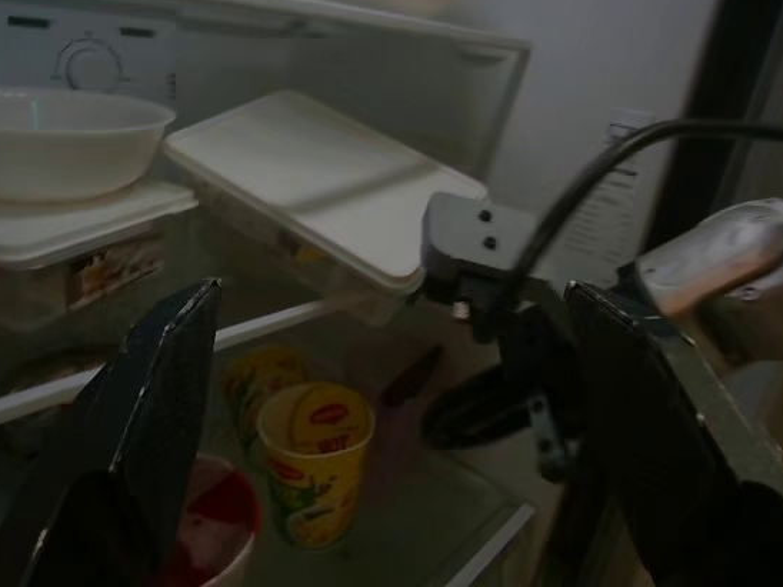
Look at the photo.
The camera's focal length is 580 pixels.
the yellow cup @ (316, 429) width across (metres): 0.07
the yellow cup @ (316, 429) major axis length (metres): 0.12
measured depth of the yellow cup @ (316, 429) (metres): 0.46
